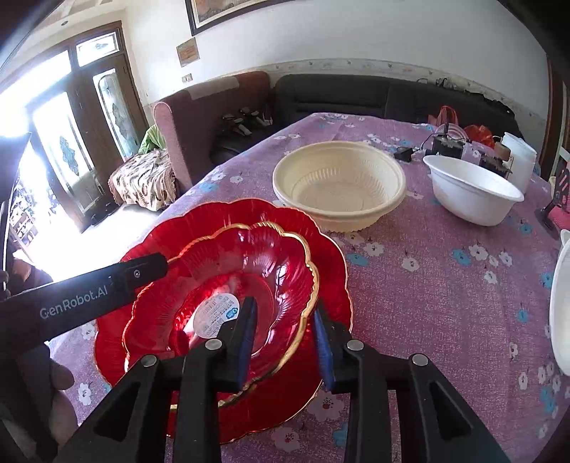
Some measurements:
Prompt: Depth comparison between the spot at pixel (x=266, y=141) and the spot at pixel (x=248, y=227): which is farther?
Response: spot at pixel (x=266, y=141)

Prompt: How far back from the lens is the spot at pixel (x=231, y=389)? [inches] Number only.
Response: 2.5

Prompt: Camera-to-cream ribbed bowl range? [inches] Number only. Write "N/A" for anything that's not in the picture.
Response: 10.8

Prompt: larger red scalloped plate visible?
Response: Yes.

